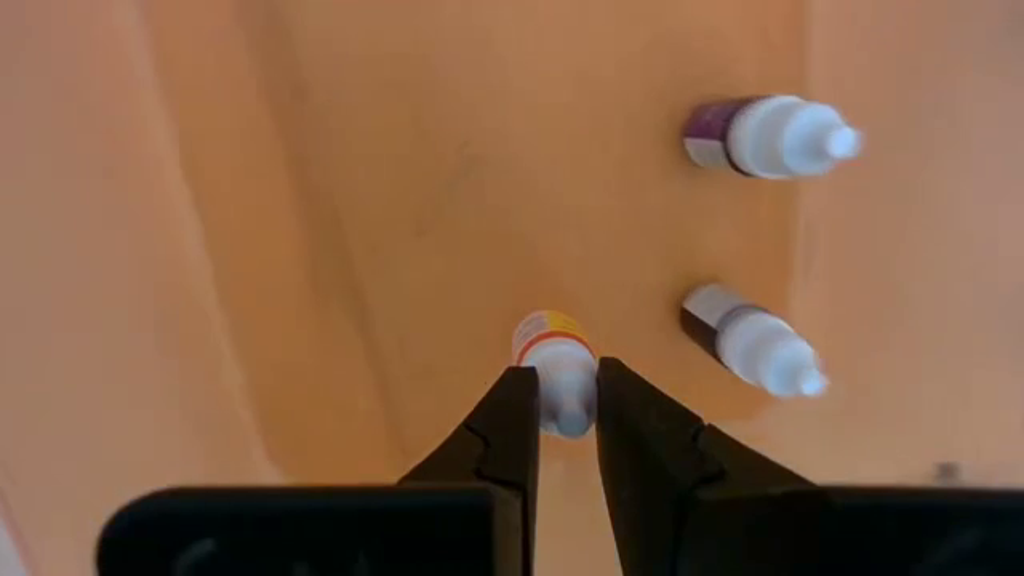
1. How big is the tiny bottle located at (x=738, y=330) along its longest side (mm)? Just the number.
41
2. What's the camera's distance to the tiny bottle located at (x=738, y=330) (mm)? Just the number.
132
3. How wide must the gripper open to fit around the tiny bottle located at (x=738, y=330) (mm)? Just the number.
18
